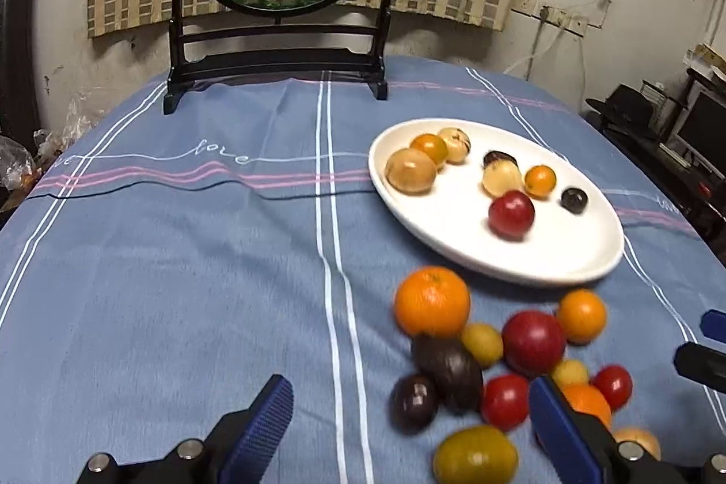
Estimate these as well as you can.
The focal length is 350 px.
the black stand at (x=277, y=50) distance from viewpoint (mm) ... 453
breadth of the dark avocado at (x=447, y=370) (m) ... 0.023
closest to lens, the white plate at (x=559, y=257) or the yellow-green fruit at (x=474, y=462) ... yellow-green fruit
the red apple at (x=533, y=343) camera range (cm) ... 19.3
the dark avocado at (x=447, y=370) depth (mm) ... 168
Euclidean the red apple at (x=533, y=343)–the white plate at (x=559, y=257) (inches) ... 5.1
